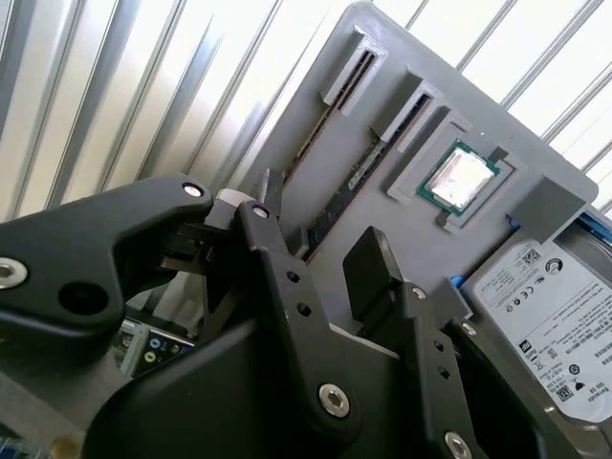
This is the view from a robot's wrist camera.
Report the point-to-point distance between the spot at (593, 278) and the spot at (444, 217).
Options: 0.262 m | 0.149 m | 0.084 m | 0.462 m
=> 0.084 m
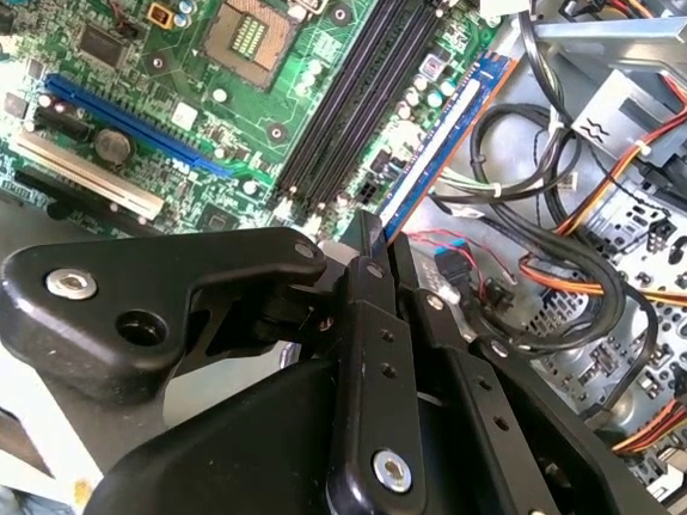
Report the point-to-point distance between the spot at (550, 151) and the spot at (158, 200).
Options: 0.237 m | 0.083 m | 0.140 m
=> 0.237 m
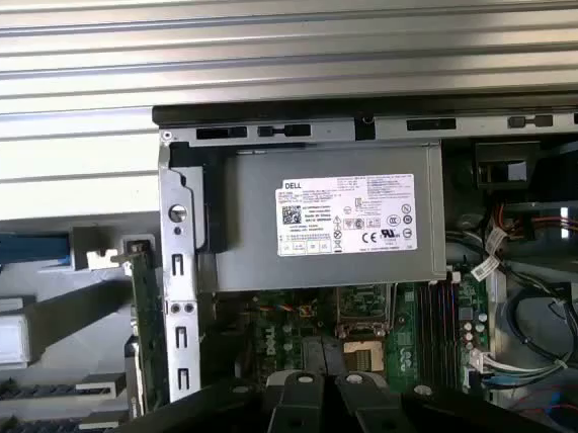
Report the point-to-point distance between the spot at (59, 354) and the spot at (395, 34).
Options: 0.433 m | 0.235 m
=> 0.433 m
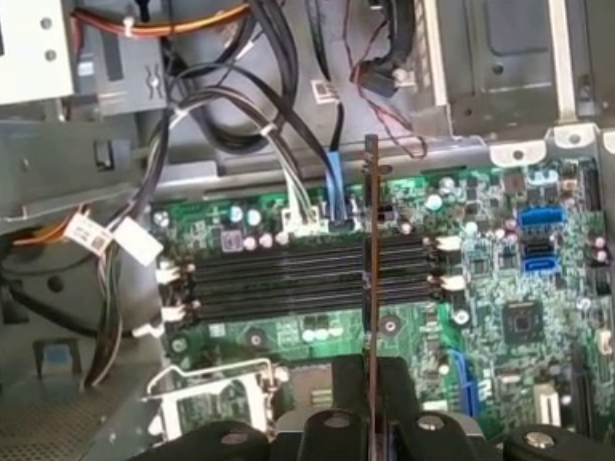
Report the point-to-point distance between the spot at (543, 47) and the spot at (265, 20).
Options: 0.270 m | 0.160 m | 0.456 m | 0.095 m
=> 0.160 m
